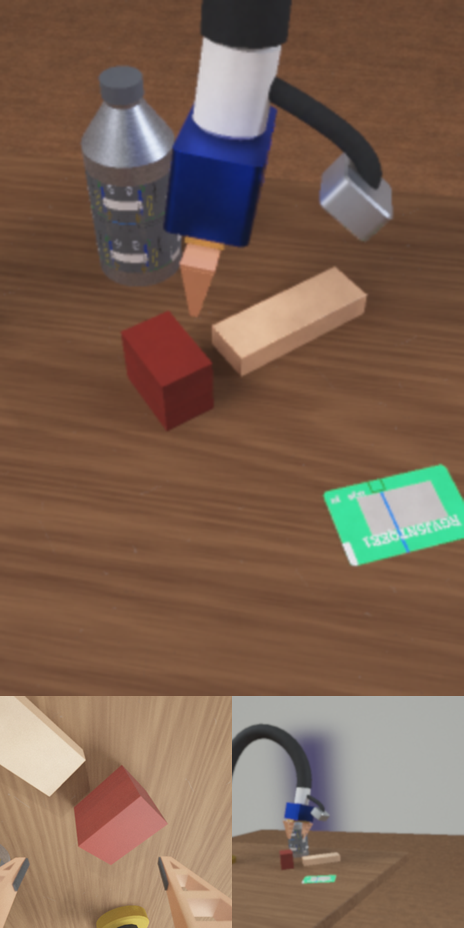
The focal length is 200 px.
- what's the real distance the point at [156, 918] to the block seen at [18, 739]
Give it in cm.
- 38.9 cm
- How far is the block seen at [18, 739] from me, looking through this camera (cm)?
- 11.8 cm
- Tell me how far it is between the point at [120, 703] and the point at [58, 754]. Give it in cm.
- 5.6 cm
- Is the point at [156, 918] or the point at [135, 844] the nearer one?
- the point at [135, 844]
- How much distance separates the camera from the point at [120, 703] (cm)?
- 13.9 cm
